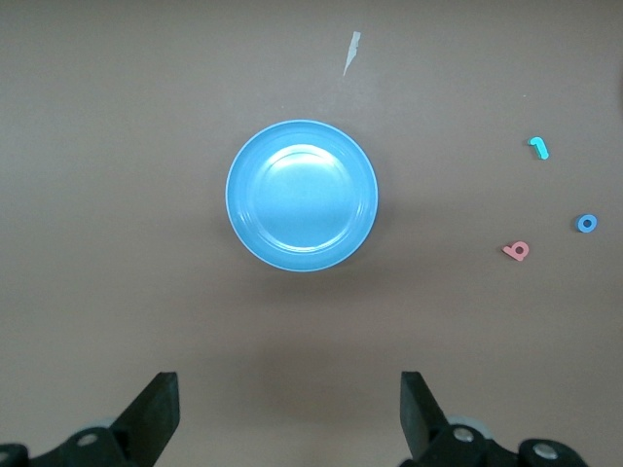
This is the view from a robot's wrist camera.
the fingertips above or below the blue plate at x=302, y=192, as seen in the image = Below.
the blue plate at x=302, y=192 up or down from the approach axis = Up.
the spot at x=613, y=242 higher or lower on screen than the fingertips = Higher.
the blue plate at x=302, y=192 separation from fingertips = 14.4 inches.
